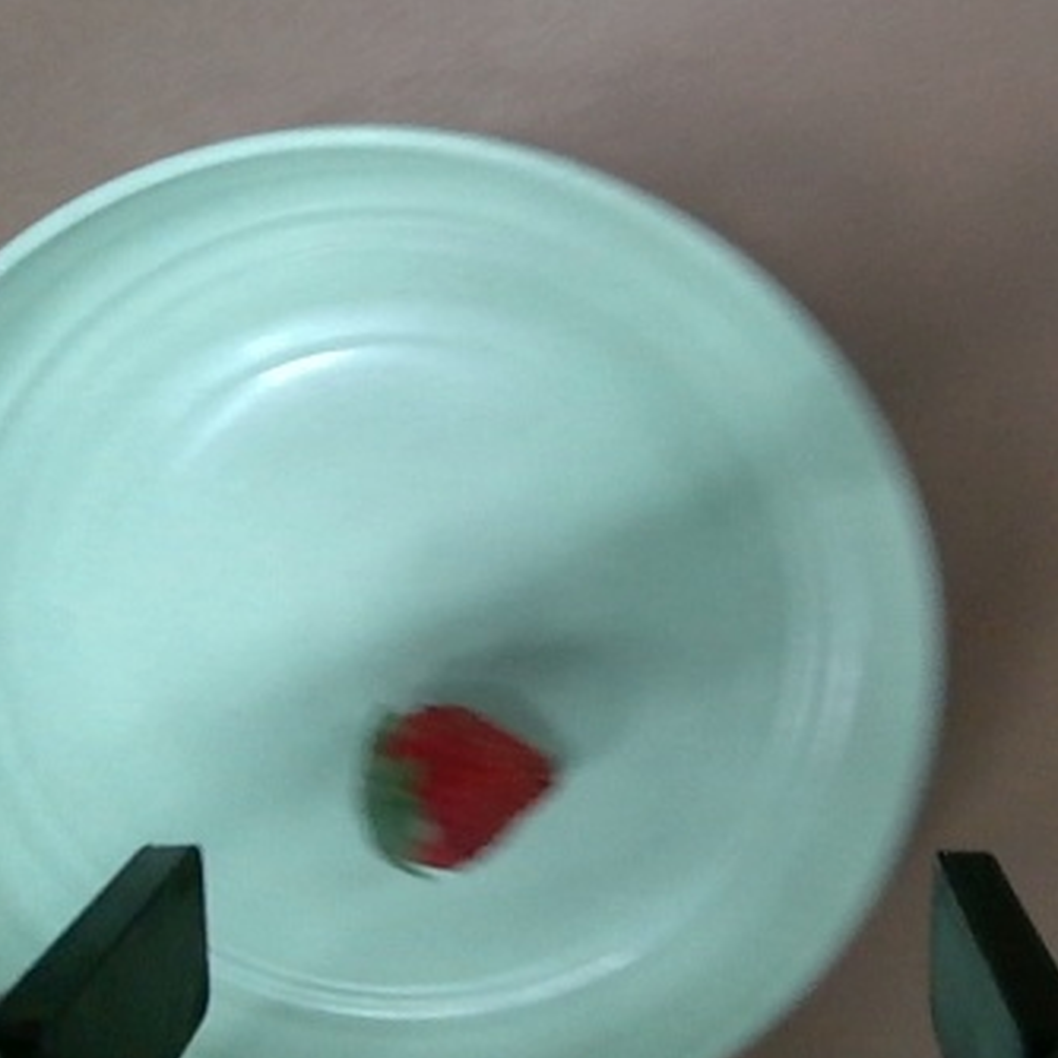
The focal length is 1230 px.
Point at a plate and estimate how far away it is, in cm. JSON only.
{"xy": [327, 429], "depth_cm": 22.4}
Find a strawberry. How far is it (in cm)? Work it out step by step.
Pixel: (454, 777)
Endpoints: (379, 843), (495, 727)
Apparent span = sqrt((495 - 379)^2 + (843 - 727)^2) = 164 px
Actual span: about 3.0 cm
Depth = focal length * actual span / apparent span = 1230 * 3.0 / 164 = 22.5 cm
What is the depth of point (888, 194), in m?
0.23
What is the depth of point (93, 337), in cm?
21.2
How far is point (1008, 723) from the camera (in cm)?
24.8
